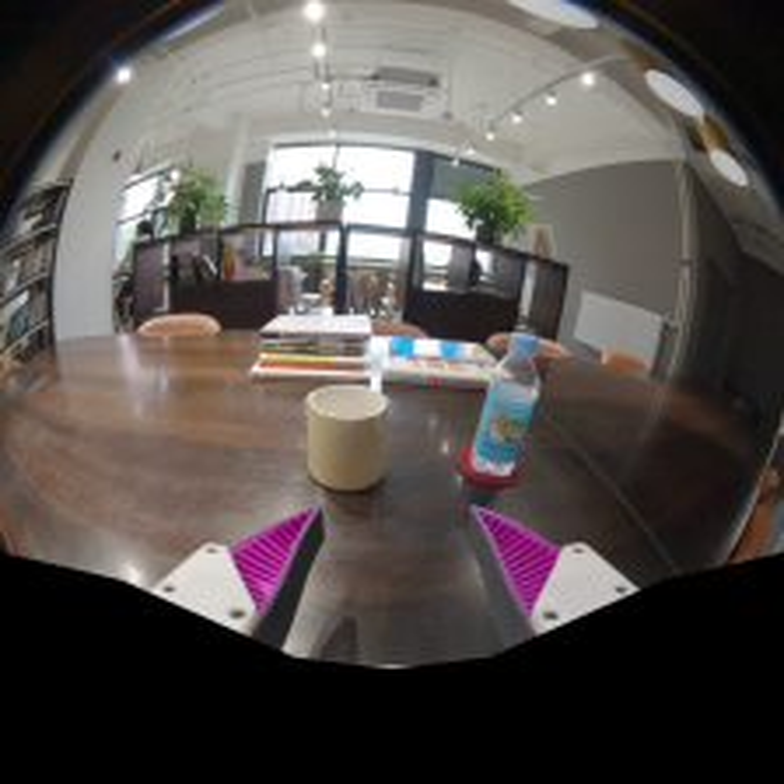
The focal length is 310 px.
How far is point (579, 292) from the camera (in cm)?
360.1
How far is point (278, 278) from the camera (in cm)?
155.8
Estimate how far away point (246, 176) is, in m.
4.490
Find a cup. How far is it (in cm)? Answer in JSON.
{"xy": [348, 428], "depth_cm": 28.4}
